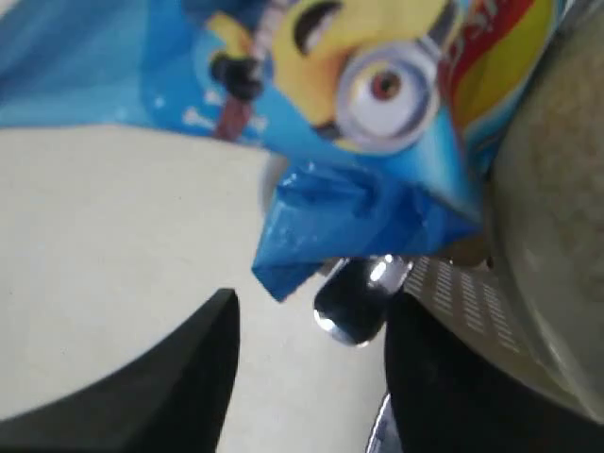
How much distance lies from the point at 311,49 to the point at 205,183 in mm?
182

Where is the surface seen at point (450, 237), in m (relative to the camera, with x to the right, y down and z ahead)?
(0.031, 0.006, 0.098)

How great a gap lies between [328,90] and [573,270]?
0.056 meters

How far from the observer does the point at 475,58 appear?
3.45 inches

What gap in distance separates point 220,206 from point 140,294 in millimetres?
66

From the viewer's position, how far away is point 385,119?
0.062 meters

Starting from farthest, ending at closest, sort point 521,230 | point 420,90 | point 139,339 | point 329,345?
point 139,339 > point 329,345 > point 521,230 > point 420,90

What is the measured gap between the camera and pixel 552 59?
95mm

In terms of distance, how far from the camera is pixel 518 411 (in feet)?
0.218

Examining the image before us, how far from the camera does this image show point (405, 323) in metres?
0.100

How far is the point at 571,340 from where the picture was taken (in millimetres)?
87

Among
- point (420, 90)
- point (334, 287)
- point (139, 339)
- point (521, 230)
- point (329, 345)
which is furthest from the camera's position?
point (139, 339)

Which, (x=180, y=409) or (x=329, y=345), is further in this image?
(x=329, y=345)

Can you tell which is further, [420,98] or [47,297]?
[47,297]

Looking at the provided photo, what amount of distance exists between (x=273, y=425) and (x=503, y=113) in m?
0.189

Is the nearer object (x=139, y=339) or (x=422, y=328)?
(x=422, y=328)

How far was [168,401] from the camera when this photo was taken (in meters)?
0.066

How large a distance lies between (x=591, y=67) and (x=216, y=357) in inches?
3.51

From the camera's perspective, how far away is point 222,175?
0.231 m

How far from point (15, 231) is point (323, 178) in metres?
0.232

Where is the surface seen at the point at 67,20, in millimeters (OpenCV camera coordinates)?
(-29, -23, 58)

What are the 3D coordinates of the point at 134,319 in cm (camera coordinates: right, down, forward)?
(-8.8, 5.9, 24.7)

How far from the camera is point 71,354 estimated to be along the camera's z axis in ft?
0.849
